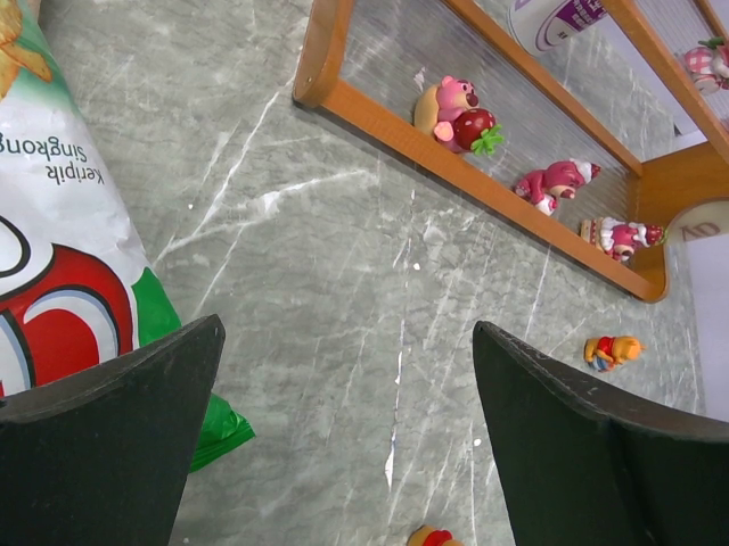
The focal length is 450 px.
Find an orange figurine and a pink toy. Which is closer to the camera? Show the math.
Orange figurine: pixel (606, 353), depth ≈ 44.0 cm
Pink toy: pixel (558, 181), depth ≈ 39.4 cm
Compare the depths: 39.4 < 44.0
Closer to the camera: pink toy
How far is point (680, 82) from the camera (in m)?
0.279
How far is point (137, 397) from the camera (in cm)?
9.6
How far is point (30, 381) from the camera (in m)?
0.122
